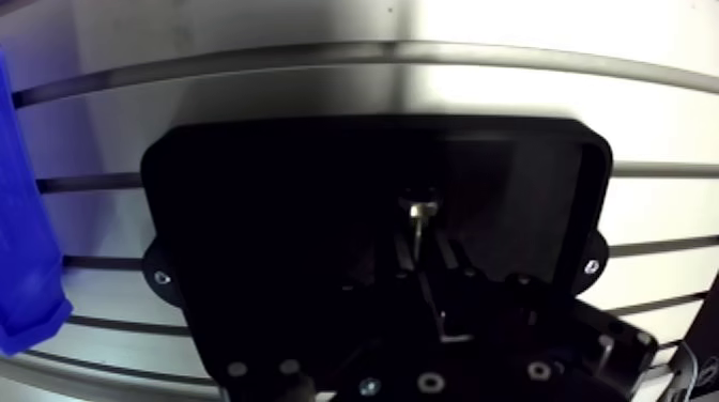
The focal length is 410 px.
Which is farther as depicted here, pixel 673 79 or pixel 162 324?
pixel 162 324

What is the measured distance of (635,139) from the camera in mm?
162

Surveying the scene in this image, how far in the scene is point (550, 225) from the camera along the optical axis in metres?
0.179

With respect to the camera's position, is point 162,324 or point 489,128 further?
point 162,324

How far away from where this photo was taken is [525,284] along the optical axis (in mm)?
126

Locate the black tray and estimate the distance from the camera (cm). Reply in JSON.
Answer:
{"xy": [269, 214], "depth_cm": 17.8}

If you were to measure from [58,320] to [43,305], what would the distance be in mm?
14

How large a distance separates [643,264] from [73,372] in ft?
1.375

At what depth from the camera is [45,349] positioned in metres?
0.249

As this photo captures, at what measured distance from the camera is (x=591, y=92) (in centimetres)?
15.3

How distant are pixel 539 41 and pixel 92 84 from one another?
7.81 inches

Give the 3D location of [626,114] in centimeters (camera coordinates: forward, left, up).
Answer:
(15.6, -13.3, 4.3)

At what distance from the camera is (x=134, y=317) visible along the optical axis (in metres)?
0.222

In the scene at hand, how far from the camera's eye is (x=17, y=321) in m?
0.154

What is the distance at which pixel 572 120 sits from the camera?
157mm

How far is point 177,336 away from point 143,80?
0.503 ft

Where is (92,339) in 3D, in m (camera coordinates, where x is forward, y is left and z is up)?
(0.237, 0.176, -0.094)
